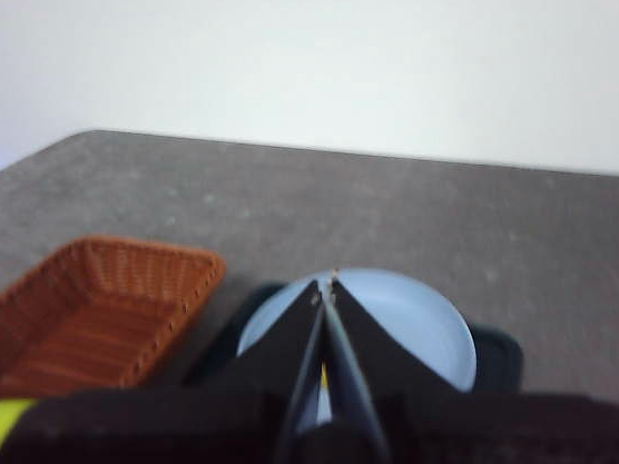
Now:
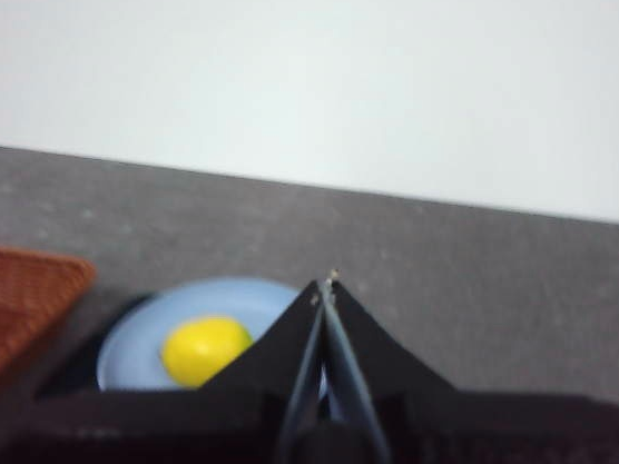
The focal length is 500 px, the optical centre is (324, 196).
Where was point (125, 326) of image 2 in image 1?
[256, 320]
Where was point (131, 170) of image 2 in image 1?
[244, 151]
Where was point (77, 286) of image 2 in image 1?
[208, 279]
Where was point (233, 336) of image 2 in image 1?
hidden
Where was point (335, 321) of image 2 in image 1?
on the gripper
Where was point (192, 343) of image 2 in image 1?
hidden
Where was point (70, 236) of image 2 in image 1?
[196, 222]
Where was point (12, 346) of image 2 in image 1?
[157, 340]
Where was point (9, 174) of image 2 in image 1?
[136, 160]
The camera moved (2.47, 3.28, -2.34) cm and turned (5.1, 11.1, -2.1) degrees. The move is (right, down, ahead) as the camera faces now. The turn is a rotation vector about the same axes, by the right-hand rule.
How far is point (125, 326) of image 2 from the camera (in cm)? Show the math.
In image 1: (256, 320)
Lens distortion: small
Without the rotation = (256, 320) rotated by (-5.1, -11.1, 2.1) degrees = (144, 371)
Shift in y = 371 - 326 = 45 px
Pixels from centre = 371 - 196 = 175 px
Depth = (focal length * move down - pixels from centre * move ahead) / shift = (500 * 3.28 - 175 * (-2.34)) / 45 = (1640 - (-409.5)) / 45 = 2049.5 / 45 = 45.5 cm
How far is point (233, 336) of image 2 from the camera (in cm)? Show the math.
In image 1: hidden, so can't triangulate
Depth ~ 40.7 cm
